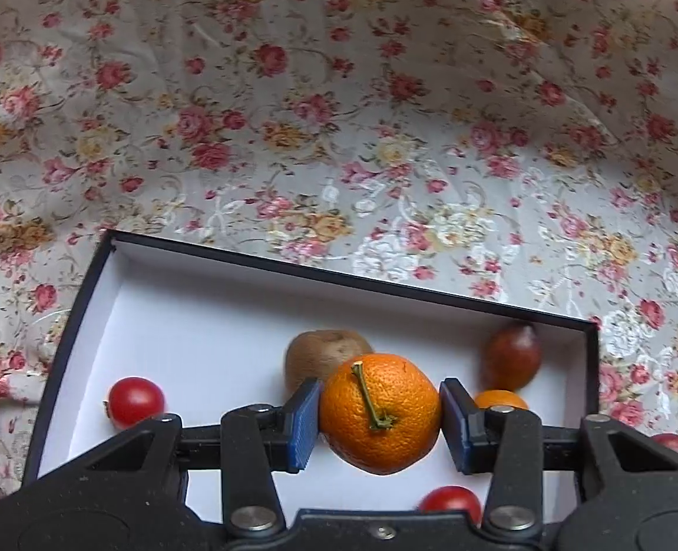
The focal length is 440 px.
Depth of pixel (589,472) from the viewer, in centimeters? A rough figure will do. 7
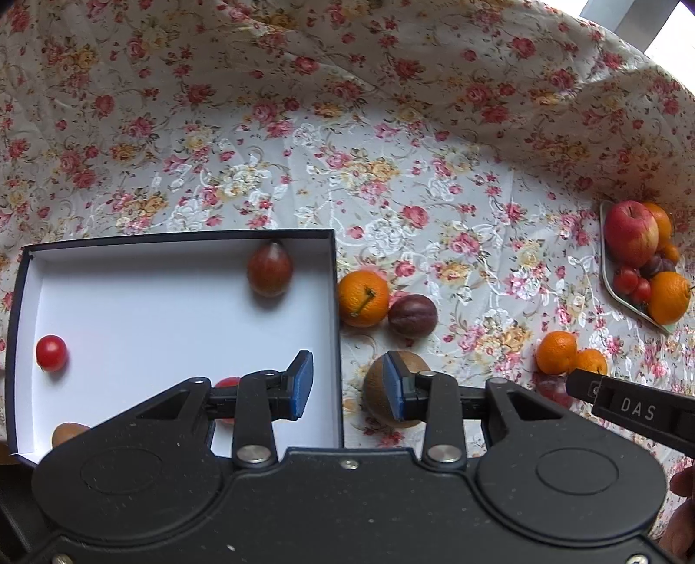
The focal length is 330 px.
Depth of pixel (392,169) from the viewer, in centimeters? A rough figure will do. 30
